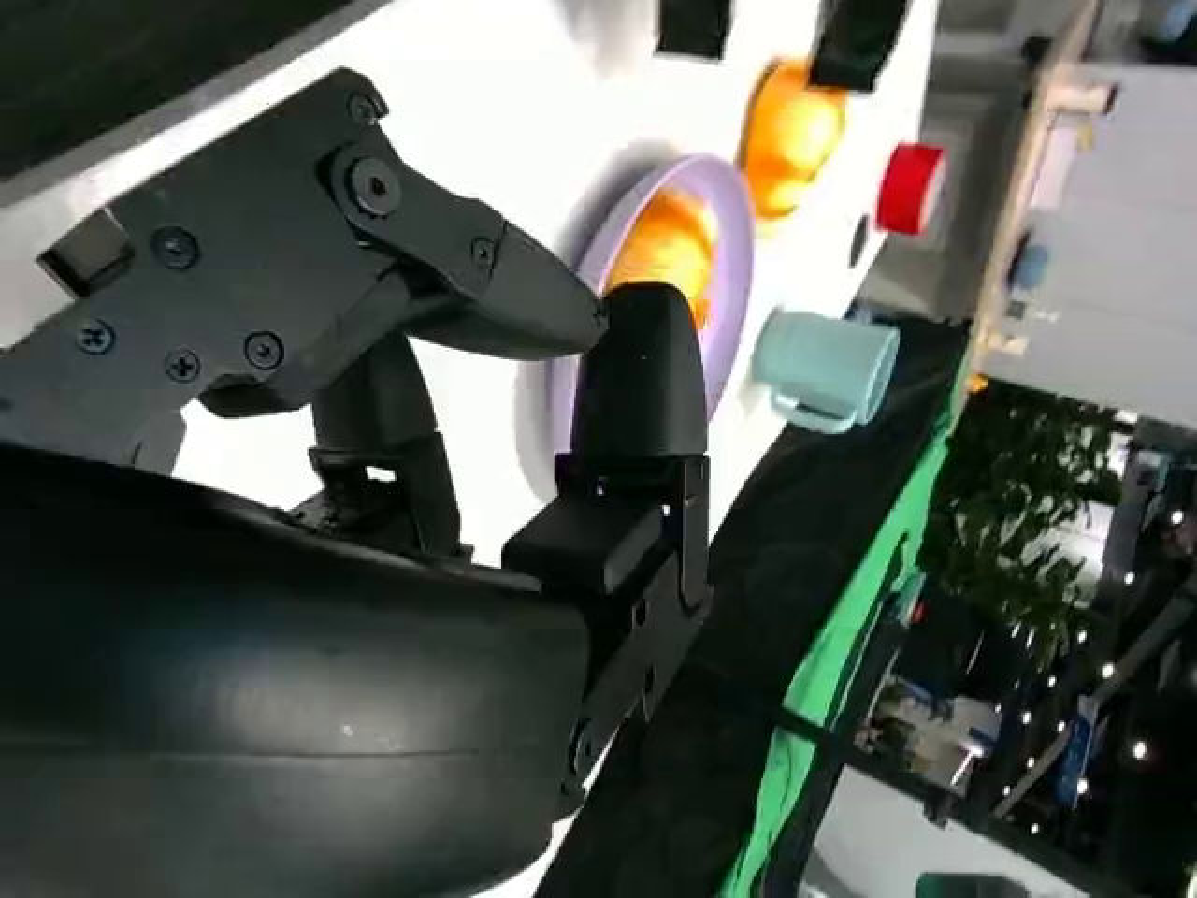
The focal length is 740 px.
Prompt: Width of the mug located at [825, 369] please.
Response: 0.113 metres

Prompt: From where this photo was taken, how far away is the mug located at [825, 369]?
Response: 0.566 metres

